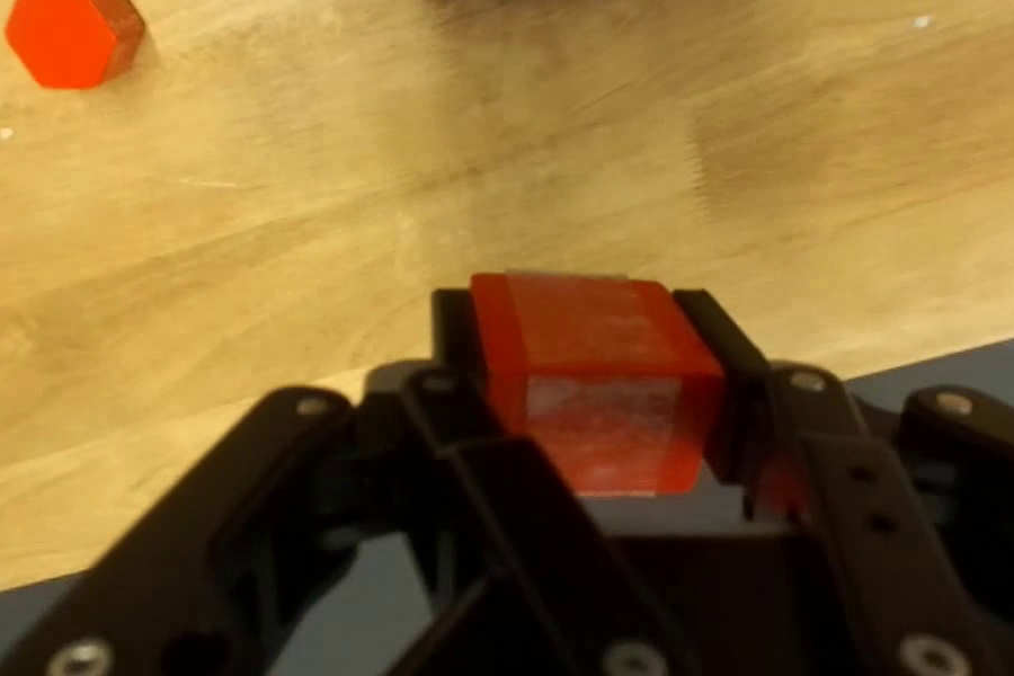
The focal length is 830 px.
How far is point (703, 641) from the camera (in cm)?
8.0
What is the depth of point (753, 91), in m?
0.313
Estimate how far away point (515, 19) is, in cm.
30.4
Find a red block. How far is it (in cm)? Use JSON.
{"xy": [601, 372], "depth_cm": 13.4}
